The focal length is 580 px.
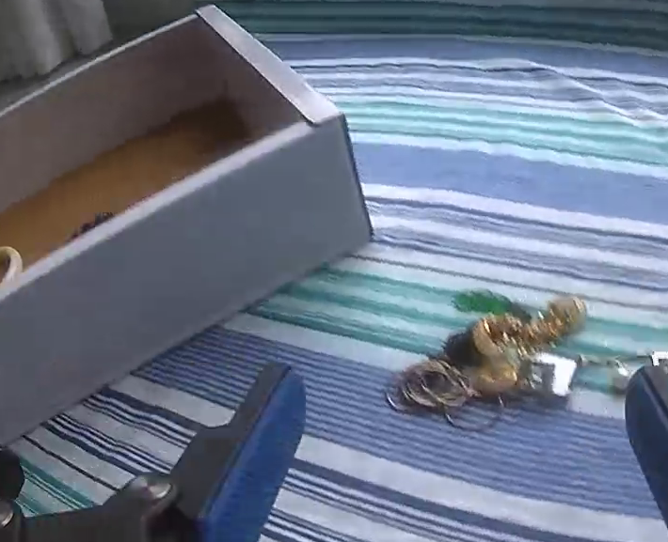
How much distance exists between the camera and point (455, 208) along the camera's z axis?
0.41 meters

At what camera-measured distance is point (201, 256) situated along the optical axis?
0.36 meters

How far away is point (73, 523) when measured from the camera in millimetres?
81

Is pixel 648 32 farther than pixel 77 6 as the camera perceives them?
No

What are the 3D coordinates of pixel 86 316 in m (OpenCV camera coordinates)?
(-0.157, 0.031, 0.341)

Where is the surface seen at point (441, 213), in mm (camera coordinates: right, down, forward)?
(76, -41, 405)

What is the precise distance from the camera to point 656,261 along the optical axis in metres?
0.33

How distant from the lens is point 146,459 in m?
0.32

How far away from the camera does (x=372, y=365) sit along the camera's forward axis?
335 millimetres

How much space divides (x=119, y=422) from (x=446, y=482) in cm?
20.6

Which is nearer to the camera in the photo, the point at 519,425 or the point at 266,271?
the point at 519,425

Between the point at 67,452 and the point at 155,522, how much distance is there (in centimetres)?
30.7

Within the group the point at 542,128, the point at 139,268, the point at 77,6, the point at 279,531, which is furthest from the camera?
the point at 77,6

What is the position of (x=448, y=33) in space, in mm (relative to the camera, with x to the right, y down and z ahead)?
(123, -270, 611)

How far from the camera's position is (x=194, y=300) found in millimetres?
369

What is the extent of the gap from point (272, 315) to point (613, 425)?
0.721 feet

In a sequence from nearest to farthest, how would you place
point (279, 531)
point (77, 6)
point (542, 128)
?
point (279, 531), point (542, 128), point (77, 6)

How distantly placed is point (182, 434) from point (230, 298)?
3.77 inches

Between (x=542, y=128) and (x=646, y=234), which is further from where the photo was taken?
(x=542, y=128)

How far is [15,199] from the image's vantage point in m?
0.57

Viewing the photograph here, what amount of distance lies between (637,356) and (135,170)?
1.527ft

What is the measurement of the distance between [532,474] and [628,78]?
39.9 centimetres

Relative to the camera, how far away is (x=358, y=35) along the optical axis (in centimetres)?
65.2
